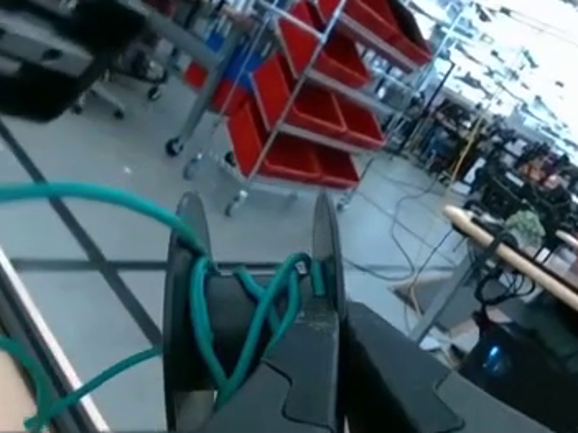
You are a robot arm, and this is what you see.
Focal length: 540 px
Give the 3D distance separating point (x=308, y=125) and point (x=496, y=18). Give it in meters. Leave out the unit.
2.854
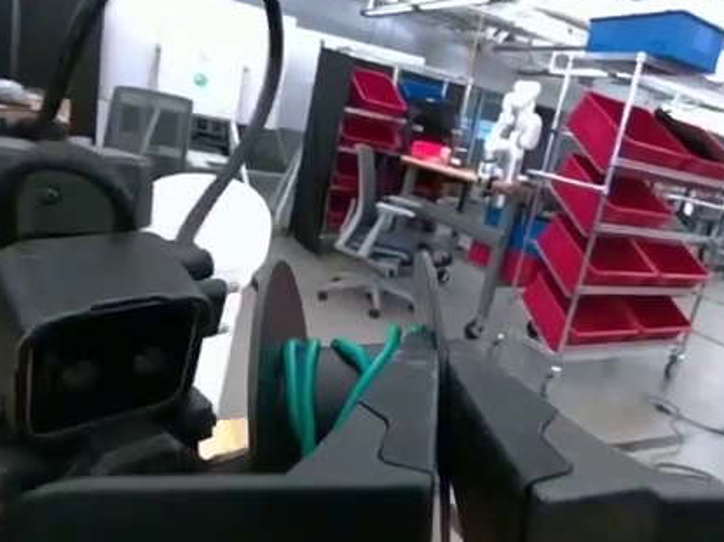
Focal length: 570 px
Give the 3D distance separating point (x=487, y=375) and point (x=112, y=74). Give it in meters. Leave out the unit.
4.538
